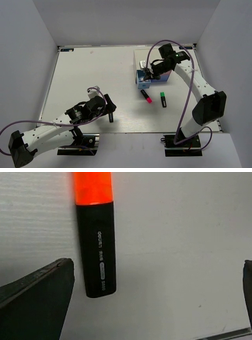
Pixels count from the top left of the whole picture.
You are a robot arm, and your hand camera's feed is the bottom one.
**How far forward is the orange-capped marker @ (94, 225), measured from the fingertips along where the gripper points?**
0.060 m

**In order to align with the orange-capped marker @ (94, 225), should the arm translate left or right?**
left

